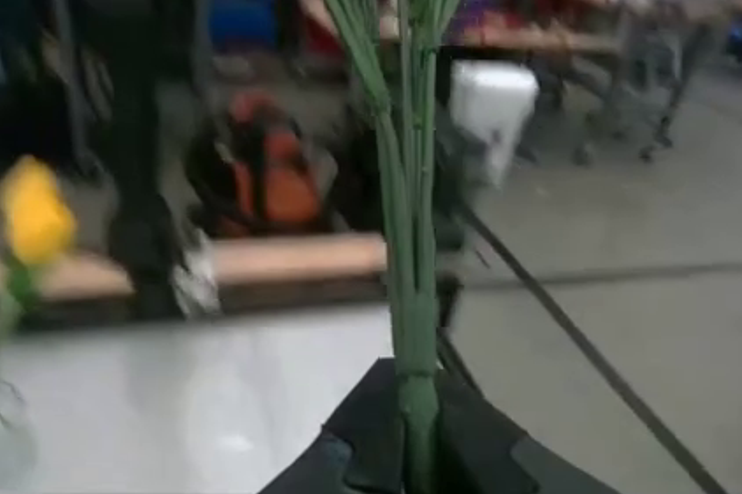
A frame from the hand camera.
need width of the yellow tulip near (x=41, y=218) 4.9 centimeters
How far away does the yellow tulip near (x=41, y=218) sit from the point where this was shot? 39.9 centimeters
